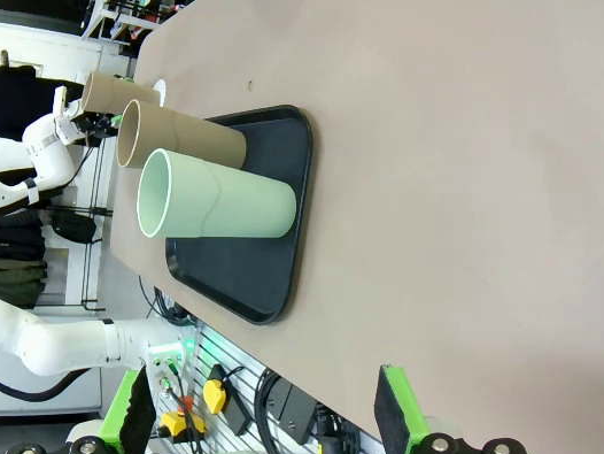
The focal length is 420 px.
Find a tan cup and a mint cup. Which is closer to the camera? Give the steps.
Tan cup: pixel (151, 127), depth ~ 45.9 cm
Mint cup: pixel (191, 197), depth ~ 37.7 cm
Compare the depths: 37.7 < 45.9
Closer to the camera: mint cup
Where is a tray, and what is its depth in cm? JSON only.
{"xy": [245, 274], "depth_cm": 54.5}
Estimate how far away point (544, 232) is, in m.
0.243
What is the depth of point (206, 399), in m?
0.834
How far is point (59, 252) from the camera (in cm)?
398.5
